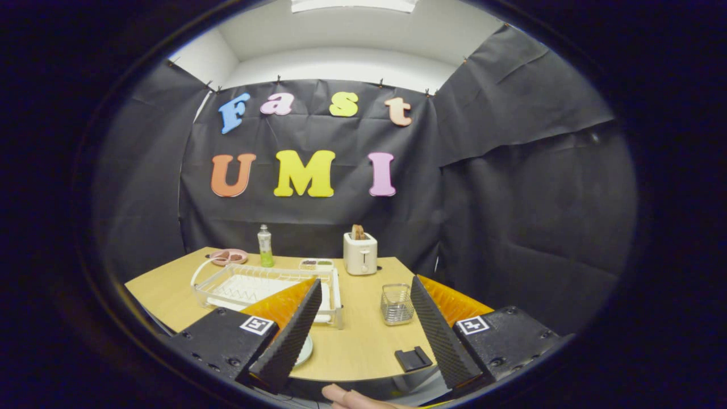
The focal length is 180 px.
Query: I need to know if the point at (443,223) is closer than 400 mm to the camera.
Result: No
Query: What distance separates the point at (400,187) from the point at (443,223)?
Result: ~392 mm
Query: Who's farther from the camera here, the point at (336,87) or the point at (220,245)?
Result: The point at (336,87)
Query: how far between the point at (336,87) and the point at (220,245)
Result: ~1481 mm
Query: Depth-wise, which is further back, the point at (359,236) or the point at (400,187)?
Result: The point at (400,187)
Query: Distance of the point at (326,139) from the lens?
Result: ~1036 mm
Query: Check: the point at (388,190) nearer than 2000 mm to camera?
Result: Yes
Query: From the point at (388,190), how far is the point at (326,139)?
Result: ~531 mm
